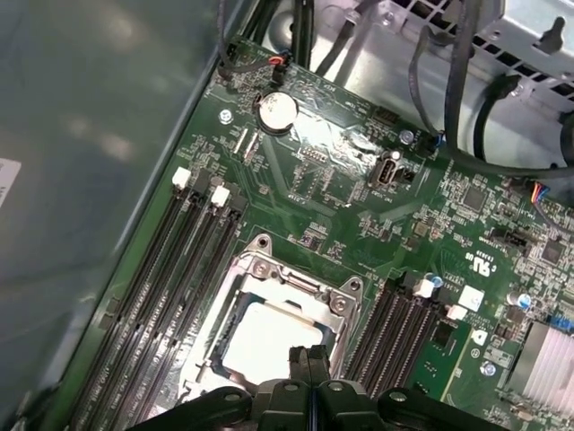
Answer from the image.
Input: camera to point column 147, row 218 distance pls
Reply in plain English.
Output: It's 18.4 cm away.
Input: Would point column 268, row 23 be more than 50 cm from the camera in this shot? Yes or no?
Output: No
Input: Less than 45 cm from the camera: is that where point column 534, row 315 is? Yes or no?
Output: Yes
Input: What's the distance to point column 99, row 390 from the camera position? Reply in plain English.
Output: Close to 18.0 cm.
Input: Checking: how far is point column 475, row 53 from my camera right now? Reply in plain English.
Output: Somewhere near 21.5 cm.
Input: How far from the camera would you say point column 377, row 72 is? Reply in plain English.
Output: I'd estimate 21.3 cm.
